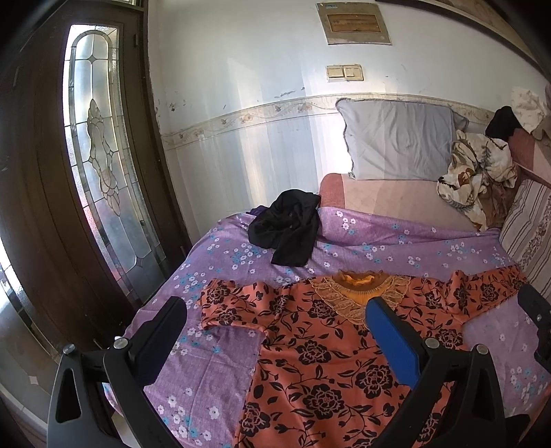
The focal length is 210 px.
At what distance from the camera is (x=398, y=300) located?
46.4cm

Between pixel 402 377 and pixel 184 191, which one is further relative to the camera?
pixel 184 191

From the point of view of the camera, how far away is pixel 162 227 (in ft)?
3.569

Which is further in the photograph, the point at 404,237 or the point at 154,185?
the point at 154,185

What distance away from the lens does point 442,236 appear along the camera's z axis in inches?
24.94

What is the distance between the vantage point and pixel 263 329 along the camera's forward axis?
0.437 m

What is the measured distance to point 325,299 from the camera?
1.716 ft

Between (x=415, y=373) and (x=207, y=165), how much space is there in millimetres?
1254

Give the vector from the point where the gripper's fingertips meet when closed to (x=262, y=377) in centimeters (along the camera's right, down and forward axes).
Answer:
(-2.3, 24.0, 21.6)

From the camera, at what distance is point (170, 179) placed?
1115 millimetres

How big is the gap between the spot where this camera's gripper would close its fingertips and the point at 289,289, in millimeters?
459

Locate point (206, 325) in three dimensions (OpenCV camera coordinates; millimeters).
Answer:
(-171, 221, 479)

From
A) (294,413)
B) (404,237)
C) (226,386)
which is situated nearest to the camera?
(294,413)

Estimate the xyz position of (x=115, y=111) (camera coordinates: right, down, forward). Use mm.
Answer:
(-789, -623, 680)

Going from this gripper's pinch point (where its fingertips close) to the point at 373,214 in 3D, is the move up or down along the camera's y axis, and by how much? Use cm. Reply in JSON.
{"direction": "up", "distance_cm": 11.8}

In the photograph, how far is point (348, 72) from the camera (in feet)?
2.379

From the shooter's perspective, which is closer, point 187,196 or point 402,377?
point 402,377

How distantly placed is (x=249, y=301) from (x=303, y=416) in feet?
1.113

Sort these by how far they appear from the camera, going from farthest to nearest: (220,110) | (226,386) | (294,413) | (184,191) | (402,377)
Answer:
(184,191), (220,110), (226,386), (294,413), (402,377)

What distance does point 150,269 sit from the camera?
3.267 ft

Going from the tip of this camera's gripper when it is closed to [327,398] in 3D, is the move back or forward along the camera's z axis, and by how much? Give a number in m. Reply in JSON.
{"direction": "forward", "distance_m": 0.158}

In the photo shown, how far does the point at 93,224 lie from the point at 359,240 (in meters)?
1.104

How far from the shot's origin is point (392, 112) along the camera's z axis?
0.692 metres

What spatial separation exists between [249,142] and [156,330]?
108.0cm

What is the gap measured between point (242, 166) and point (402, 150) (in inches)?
31.59

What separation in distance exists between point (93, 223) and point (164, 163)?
1.830 ft

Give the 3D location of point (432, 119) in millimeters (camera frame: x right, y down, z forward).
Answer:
(708, -525, 637)
